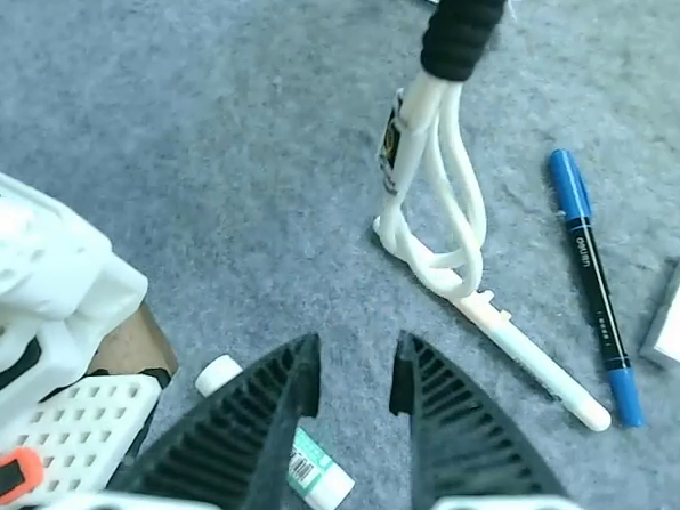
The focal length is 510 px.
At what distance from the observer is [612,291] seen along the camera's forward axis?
0.815 feet

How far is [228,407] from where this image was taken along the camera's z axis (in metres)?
0.10

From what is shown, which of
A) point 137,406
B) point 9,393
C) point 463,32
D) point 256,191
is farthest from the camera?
point 256,191

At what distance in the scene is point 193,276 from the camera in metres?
0.26

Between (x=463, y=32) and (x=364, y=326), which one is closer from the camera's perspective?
(x=463, y=32)

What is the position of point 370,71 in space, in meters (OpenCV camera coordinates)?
(0.017, -0.106, 0.296)

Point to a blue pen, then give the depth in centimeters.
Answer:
[589, 275], 24.4 centimeters

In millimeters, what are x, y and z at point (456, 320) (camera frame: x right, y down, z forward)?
(57, 32, 247)

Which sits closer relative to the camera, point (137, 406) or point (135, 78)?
point (137, 406)

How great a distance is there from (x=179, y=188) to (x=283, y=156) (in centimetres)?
5.8

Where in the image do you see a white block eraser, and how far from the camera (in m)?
[677,309], 0.229 m

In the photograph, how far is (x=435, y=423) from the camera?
9.6 cm

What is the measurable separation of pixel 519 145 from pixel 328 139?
10.4 cm

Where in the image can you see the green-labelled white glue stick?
[318, 478]

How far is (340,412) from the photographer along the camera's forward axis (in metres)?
0.24

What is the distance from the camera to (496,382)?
9.34 inches

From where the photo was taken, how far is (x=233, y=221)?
0.27m

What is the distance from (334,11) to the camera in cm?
31.1

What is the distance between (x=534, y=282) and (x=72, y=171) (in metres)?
0.25

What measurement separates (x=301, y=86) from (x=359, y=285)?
0.404ft
